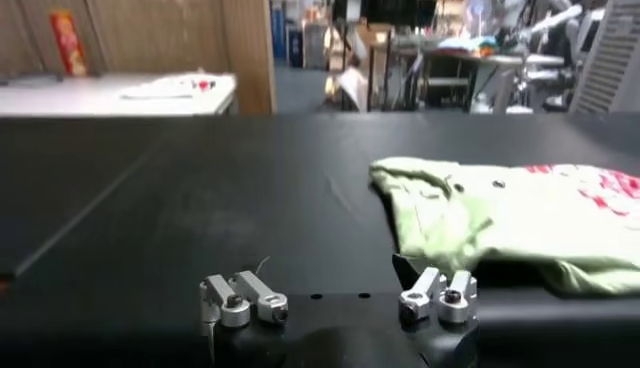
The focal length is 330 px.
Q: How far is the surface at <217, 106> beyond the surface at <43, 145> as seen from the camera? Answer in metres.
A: 0.311 m
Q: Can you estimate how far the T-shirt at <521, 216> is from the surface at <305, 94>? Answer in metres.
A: 4.356 m
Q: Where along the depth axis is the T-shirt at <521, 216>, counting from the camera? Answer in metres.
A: 0.315 m
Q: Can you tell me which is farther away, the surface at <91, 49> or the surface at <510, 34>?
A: the surface at <510, 34>
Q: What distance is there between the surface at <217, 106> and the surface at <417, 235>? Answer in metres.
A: 0.717 m
